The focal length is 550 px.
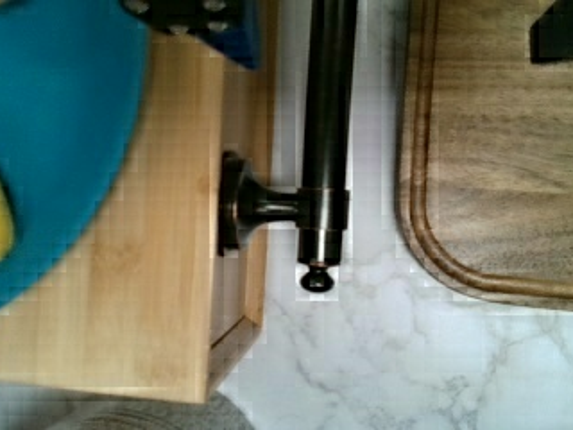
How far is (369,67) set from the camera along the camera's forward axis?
1.100ft

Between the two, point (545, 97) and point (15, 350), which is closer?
point (15, 350)

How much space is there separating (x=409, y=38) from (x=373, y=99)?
0.131 feet

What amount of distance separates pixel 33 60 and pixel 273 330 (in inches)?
8.27

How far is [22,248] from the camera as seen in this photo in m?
0.219

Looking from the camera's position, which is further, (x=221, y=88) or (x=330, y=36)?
(x=330, y=36)

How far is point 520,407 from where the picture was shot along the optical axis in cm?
33.1

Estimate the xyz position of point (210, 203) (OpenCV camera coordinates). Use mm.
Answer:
(-31, -5, 222)

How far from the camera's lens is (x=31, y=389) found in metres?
0.367

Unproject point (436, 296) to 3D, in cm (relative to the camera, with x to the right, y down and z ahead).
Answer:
(9.0, 4.9, 33.6)

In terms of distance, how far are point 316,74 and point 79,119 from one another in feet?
0.347

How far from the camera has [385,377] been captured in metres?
0.342

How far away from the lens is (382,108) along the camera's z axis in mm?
335

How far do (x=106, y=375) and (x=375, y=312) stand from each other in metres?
0.171

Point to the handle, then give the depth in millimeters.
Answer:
[326, 135], 254 millimeters

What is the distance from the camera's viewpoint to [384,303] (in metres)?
0.341

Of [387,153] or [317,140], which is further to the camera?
[387,153]

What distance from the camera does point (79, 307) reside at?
231mm
